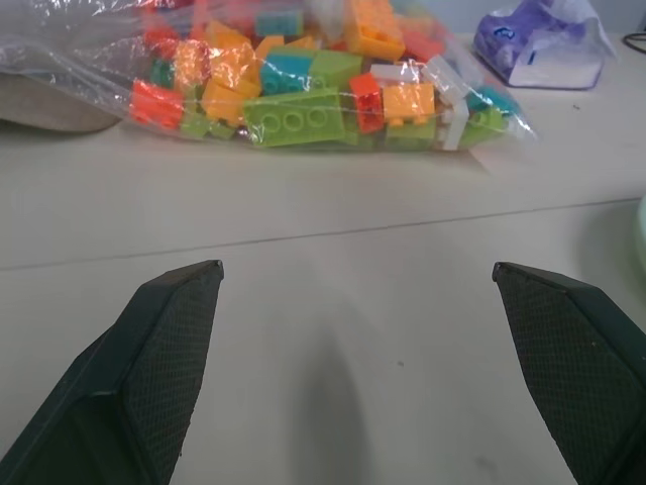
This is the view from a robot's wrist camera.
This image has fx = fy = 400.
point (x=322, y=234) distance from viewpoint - 21.4 cm
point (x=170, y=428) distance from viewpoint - 6.8 cm
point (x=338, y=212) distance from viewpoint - 23.0 cm
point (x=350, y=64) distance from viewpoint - 25.6 cm
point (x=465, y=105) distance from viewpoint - 25.2 cm
